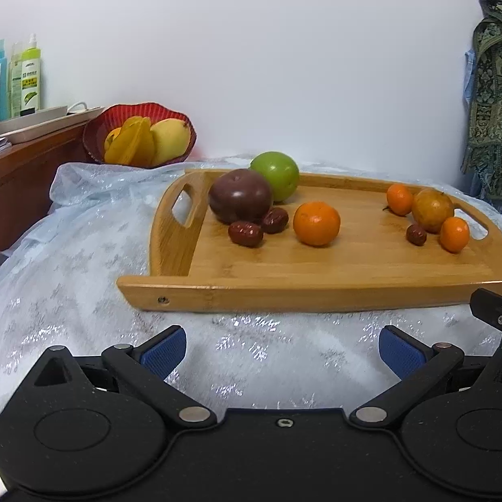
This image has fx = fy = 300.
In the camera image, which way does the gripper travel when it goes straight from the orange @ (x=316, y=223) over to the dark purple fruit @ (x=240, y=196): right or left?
left
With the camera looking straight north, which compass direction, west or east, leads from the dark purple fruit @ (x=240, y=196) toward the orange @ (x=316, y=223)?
east
